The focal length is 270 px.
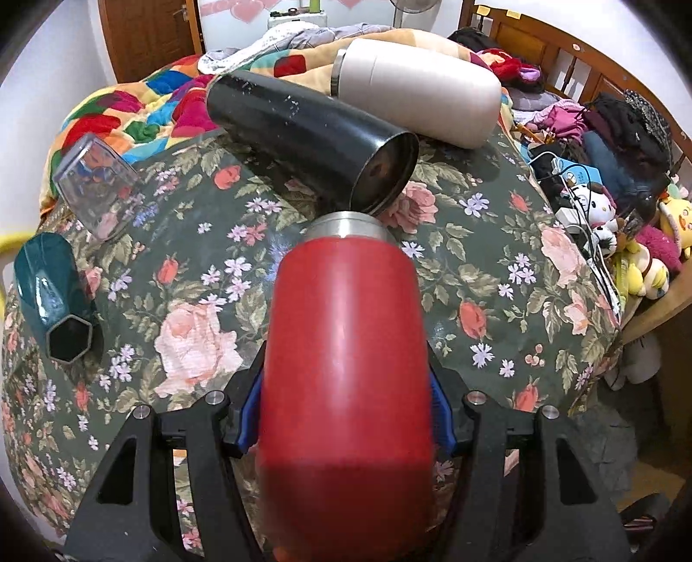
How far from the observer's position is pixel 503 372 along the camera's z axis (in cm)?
12.3

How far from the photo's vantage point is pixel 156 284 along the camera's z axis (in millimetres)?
143

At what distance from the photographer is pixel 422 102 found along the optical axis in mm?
168

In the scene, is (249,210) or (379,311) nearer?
(379,311)

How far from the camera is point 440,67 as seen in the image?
0.148 meters

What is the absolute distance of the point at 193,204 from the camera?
0.173 metres

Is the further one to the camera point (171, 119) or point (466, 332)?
point (171, 119)

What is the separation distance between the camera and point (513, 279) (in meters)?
0.151

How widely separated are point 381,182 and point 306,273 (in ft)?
0.316

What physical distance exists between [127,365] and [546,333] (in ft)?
0.874

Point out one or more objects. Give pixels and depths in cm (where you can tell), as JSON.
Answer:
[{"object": "teal hexagonal cup", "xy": [56, 294]}, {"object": "red cup", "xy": [346, 346], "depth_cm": 7.2}, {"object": "white cup", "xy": [415, 91], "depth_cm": 16.2}, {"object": "clear glass", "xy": [97, 186]}, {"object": "floral cloth", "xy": [497, 277], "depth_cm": 15.1}, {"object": "black cup", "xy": [302, 130], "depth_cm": 13.2}]

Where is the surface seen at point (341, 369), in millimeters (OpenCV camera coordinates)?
(-1, 25, 70)

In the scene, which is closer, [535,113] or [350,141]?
[350,141]

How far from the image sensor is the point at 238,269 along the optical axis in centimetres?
14.9

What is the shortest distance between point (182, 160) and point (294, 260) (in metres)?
0.202

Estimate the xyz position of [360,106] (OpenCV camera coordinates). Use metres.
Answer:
(0.012, -0.144, 0.189)

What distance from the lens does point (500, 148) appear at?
0.978 feet

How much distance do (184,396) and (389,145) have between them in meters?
0.177
